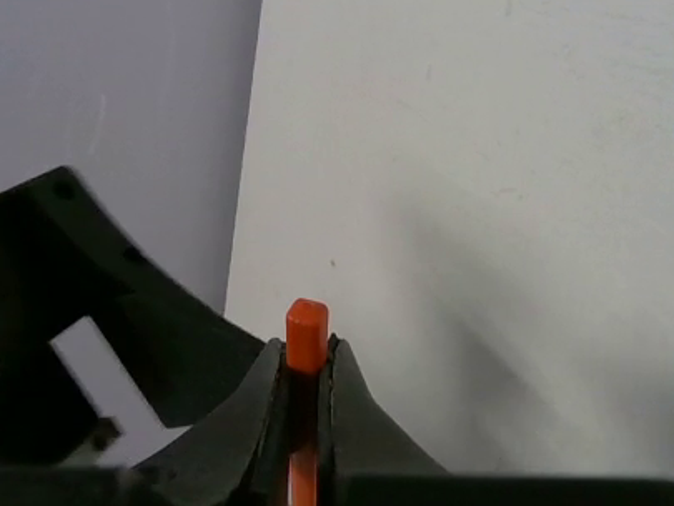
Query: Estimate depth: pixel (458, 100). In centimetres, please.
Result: 30.2 cm
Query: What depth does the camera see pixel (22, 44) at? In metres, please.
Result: 0.581 m
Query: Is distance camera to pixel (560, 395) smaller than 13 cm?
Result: no
